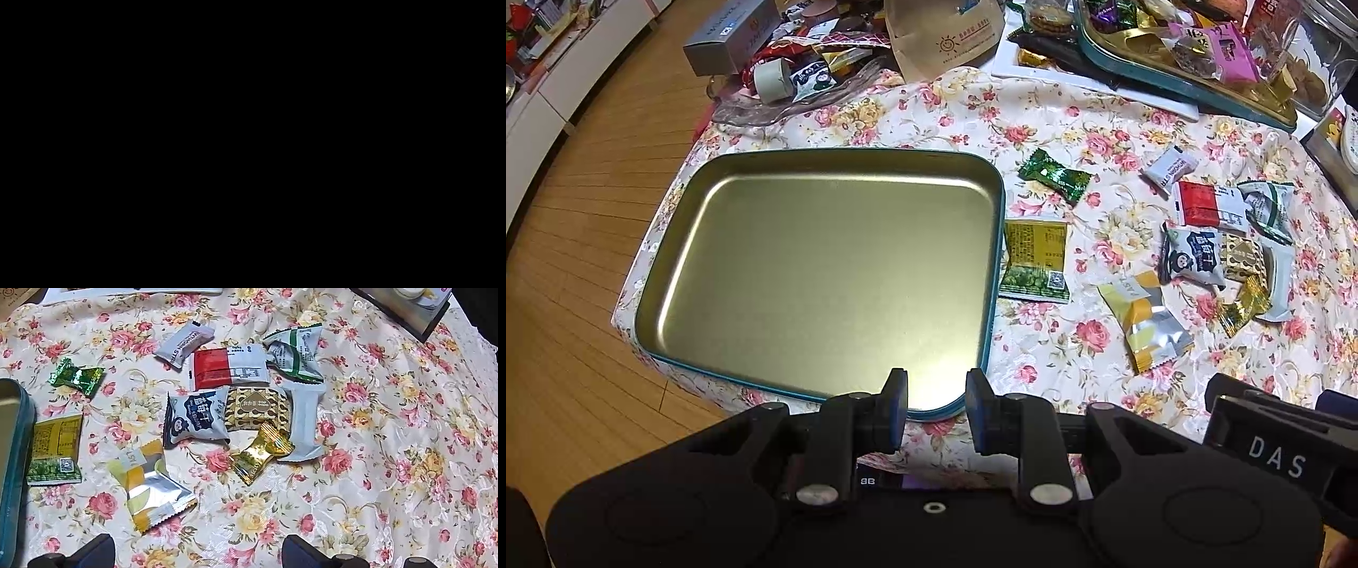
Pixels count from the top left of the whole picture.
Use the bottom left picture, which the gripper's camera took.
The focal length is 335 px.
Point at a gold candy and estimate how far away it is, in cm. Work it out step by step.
Location: (259, 452)
Opposite edges: (235, 471), (284, 432)
Span in the image = sqrt((284 - 235)^2 + (471 - 432)^2) = 63 px
Physical span ≈ 5.5 cm
Distance from the camera = focal length * physical span / span in the image = 335 * 5.5 / 63 = 29.2 cm
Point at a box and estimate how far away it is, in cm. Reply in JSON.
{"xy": [390, 297], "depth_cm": 35.0}
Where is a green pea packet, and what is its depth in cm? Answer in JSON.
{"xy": [56, 449], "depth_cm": 28.6}
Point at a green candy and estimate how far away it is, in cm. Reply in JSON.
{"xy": [77, 375], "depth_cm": 31.6}
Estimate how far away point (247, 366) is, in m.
0.32
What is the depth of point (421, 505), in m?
0.27
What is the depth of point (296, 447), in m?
0.28
